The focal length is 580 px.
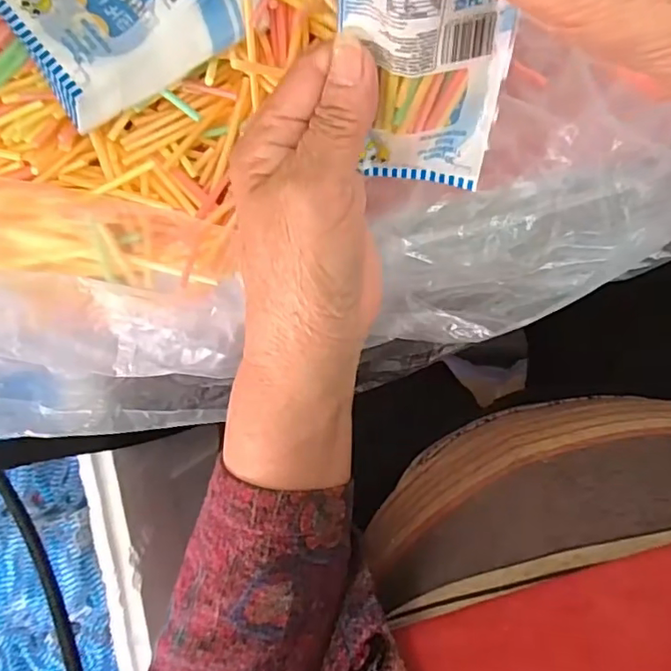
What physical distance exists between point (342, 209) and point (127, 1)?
0.512ft

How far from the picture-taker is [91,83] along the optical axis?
25.6 centimetres

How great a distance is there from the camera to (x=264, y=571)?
0.241 metres

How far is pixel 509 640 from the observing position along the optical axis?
20.6cm

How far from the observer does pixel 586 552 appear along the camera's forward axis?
0.244 meters

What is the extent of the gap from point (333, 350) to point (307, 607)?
11.6 centimetres

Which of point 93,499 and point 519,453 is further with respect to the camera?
point 93,499

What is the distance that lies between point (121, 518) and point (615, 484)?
1.210 feet

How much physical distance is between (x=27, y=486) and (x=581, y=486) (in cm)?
41.6

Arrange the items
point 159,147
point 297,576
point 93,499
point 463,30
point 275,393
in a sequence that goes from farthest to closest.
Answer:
point 93,499 → point 159,147 → point 297,576 → point 275,393 → point 463,30

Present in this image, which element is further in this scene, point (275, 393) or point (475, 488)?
point (475, 488)

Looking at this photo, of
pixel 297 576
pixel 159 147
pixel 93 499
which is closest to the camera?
pixel 297 576

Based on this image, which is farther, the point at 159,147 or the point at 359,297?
the point at 159,147

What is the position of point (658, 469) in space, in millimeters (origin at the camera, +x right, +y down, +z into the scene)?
(148, 61, 262)

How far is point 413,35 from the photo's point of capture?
0.186 m

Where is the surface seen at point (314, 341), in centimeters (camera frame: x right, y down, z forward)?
(-0.7, 0.2, 21.8)

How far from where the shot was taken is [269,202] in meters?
0.199

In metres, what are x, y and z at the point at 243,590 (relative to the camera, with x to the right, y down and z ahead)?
(-0.037, 0.104, 0.243)

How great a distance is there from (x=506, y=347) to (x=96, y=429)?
0.407m

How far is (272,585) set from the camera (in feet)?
0.800

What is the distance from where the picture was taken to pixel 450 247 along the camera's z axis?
0.273 m

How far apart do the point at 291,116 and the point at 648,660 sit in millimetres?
218

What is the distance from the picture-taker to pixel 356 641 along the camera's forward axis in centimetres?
23.4
